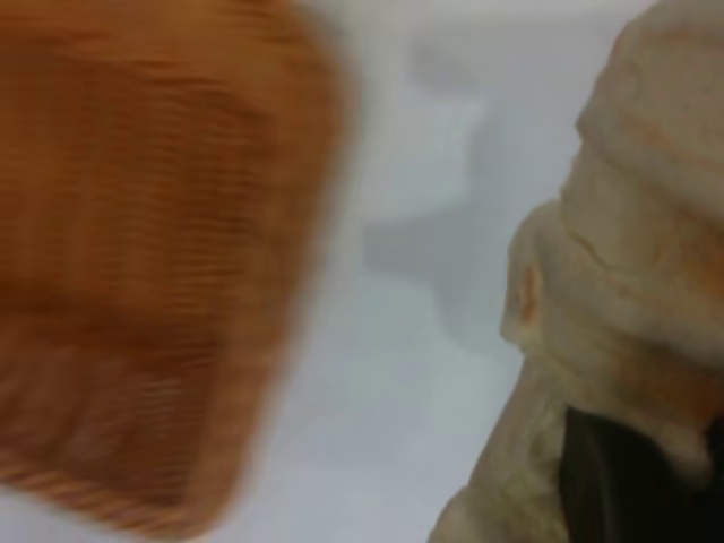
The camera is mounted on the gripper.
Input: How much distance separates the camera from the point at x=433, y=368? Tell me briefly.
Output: Looks like 32.6 centimeters.
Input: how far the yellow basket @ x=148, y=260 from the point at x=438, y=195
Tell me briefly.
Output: About 13.4 centimeters.
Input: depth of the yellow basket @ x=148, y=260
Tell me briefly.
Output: The camera is 31.3 centimeters from the yellow basket @ x=148, y=260.
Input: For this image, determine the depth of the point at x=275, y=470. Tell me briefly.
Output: The point at x=275, y=470 sits about 34.4 centimeters away.
